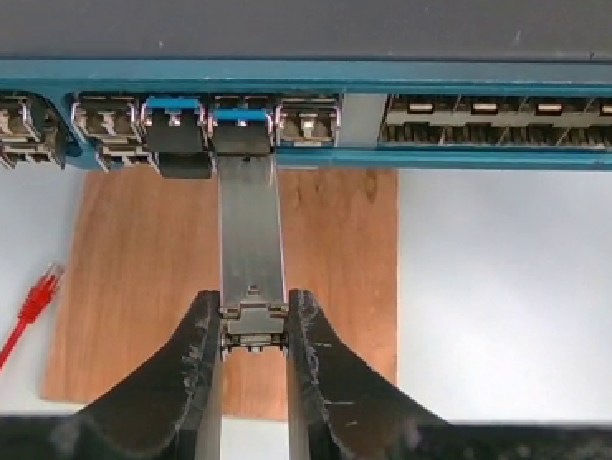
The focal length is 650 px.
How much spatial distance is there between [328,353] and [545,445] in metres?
0.071

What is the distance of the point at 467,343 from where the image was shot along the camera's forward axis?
42.5cm

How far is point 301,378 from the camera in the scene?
9.6cm

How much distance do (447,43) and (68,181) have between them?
373 millimetres

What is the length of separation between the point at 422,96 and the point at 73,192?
14.04 inches

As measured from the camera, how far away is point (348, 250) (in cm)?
43.2

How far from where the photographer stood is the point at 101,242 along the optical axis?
419 mm

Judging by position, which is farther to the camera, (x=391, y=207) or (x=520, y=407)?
(x=391, y=207)

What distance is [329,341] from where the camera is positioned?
111 mm

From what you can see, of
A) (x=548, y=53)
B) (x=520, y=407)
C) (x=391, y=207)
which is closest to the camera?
(x=548, y=53)

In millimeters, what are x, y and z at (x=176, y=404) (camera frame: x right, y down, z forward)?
(-17, 23, 83)

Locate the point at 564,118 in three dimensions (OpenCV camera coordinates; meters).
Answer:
(0.058, -0.025, 0.147)

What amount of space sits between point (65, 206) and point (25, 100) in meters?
0.324

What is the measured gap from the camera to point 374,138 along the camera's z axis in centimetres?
16.0

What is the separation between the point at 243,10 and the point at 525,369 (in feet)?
1.156

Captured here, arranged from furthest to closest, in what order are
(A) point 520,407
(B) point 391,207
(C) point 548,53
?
(B) point 391,207 > (A) point 520,407 > (C) point 548,53

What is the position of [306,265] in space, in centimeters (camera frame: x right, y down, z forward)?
(0.0, 2.3, 42.4)

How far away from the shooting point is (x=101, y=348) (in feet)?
1.297

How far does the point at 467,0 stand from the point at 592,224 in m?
0.370

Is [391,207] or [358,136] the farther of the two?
[391,207]

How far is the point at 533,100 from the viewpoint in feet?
0.470

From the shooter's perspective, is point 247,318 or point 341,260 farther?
point 341,260

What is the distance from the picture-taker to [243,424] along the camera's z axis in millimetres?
395
